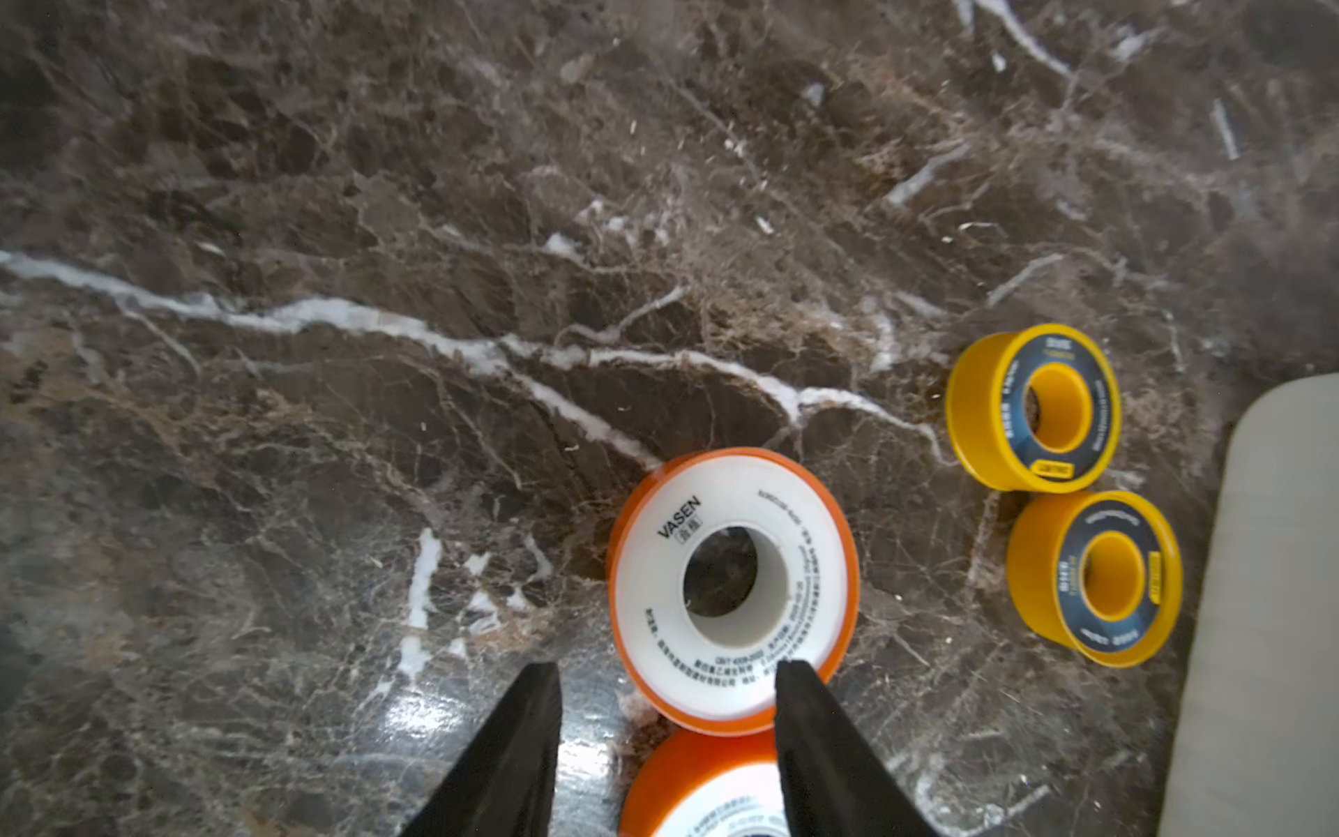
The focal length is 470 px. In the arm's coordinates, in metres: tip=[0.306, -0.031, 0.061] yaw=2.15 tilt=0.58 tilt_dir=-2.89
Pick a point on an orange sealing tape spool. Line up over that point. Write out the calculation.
Orange sealing tape spool: pixel (699, 664)
Where the gripper would land: (640, 626)
Offset right in the picture ≈ 0.018 m
Offset up in the picture ≈ -0.011 m
Picture right, in the arm's axes = (cos(yaw), sin(yaw)) = (cos(2.15), sin(2.15)) = (-0.547, 0.837)
Picture up, in the arm's axes = (-sin(yaw), cos(yaw)) = (-0.837, -0.547)
Move = offset right * picture right + offset up * picture up = 0.018 * (-0.547, 0.837) + (-0.011) * (-0.837, -0.547) = (-0.001, 0.021) m
Target = tip + move = (0.306, -0.031) + (-0.001, 0.021) = (0.305, -0.010) m
Length of the move = sqrt((-0.001)^2 + 0.021^2) = 0.021 m
Lined up before the move (within 0.02 m)? 0.021 >= 0.02, so no
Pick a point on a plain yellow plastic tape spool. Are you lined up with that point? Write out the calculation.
Plain yellow plastic tape spool: pixel (1048, 361)
Where the gripper would land: (640, 626)
Offset right in the picture ≈ 0.142 m
Offset up in the picture ≈ 0.072 m
Picture right, in the arm's axes = (cos(yaw), sin(yaw)) = (cos(2.15), sin(2.15)) = (-0.547, 0.837)
Picture up, in the arm's axes = (-sin(yaw), cos(yaw)) = (-0.837, -0.547)
Move = offset right * picture right + offset up * picture up = 0.142 * (-0.547, 0.837) + 0.072 * (-0.837, -0.547) = (-0.138, 0.079) m
Target = tip + move = (0.306, -0.031) + (-0.138, 0.079) = (0.168, 0.048) m
Length of the move = sqrt((-0.138)^2 + 0.079^2) = 0.159 m
Lined up (within 0.02 m)? 0.159 >= 0.02, so no
